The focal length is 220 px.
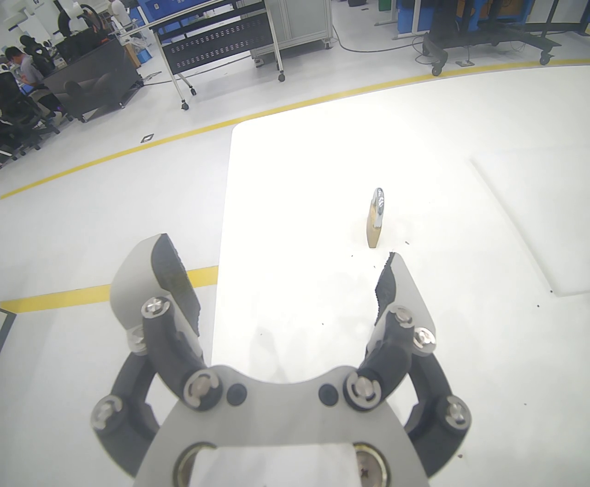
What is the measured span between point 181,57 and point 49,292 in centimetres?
242.0

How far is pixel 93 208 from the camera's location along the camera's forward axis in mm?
1828

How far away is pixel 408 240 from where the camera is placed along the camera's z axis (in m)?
0.256

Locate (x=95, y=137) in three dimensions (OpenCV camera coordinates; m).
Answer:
(-2.510, -1.391, 2.731)

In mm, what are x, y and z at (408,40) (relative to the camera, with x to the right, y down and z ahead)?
(1370, -2274, 2286)

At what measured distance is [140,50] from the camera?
4447mm

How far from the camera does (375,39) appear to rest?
97.18 inches

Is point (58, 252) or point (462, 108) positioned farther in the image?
point (58, 252)

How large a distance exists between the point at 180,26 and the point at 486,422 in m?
3.114

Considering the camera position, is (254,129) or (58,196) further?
(58,196)

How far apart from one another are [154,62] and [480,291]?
641.0 centimetres

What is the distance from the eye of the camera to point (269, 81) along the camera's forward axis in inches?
95.20

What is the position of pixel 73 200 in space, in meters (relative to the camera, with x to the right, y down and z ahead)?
(-2.030, -0.408, 1.986)

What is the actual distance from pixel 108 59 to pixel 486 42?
4.639 m

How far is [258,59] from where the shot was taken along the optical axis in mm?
2803

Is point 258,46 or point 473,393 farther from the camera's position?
point 258,46

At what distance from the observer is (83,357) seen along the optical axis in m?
1.096

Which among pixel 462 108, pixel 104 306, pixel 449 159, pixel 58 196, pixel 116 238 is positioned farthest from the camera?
pixel 58 196

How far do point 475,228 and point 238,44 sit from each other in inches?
110.02

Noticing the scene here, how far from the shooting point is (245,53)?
10.514 ft

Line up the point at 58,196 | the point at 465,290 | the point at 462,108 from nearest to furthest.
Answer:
1. the point at 465,290
2. the point at 462,108
3. the point at 58,196

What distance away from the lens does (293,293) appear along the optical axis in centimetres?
25.1

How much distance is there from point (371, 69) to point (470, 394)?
105.85 inches
